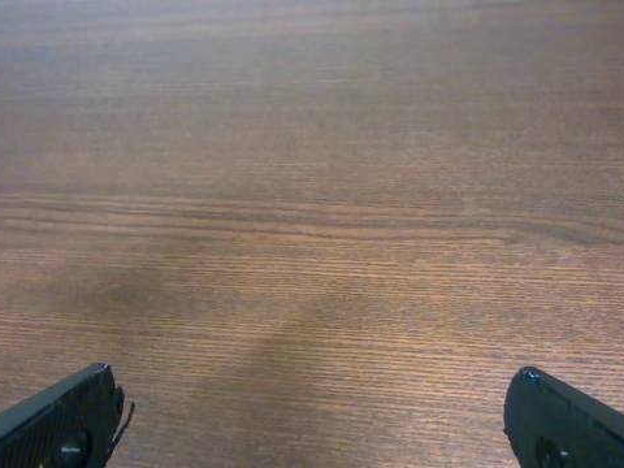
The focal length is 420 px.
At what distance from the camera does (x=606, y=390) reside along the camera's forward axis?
0.647 ft

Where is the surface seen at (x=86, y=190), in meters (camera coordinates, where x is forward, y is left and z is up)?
(0.318, 0.171, 0.033)

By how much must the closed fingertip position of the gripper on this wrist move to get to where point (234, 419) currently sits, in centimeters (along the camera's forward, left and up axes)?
(10.9, 3.7, -5.5)

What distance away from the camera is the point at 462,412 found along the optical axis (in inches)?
7.74

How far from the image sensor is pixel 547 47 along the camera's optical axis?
1.268 ft

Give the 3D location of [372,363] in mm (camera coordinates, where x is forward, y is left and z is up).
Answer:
(216, -31, -66)

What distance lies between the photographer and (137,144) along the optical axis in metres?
0.348

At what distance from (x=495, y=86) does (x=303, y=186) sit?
0.194 metres

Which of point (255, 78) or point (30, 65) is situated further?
point (30, 65)

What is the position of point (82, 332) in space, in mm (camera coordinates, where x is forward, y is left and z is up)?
(242, 132, -57)

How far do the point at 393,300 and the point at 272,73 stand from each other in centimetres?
26.3

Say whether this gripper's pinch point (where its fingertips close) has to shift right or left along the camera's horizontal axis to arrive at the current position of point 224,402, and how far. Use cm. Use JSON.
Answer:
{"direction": "left", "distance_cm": 4.4}

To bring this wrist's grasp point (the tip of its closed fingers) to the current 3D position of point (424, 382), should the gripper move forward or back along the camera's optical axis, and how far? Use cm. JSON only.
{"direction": "forward", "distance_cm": 11.2}

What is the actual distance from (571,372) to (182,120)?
1.088 feet

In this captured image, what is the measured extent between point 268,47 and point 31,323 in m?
0.330

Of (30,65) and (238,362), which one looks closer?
(238,362)

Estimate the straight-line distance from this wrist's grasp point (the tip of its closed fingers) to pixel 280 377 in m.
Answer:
0.127

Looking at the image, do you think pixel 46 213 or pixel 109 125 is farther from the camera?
pixel 109 125

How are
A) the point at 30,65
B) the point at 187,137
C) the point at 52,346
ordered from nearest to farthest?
the point at 52,346, the point at 187,137, the point at 30,65

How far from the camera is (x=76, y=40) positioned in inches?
18.99

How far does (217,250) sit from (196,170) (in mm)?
81

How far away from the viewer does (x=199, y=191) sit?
30.6 centimetres

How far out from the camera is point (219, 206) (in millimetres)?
295

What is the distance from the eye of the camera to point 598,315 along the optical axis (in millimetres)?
221

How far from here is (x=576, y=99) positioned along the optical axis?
0.335 meters

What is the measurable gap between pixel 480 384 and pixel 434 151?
172 mm

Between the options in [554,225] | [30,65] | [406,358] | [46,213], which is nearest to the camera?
[406,358]
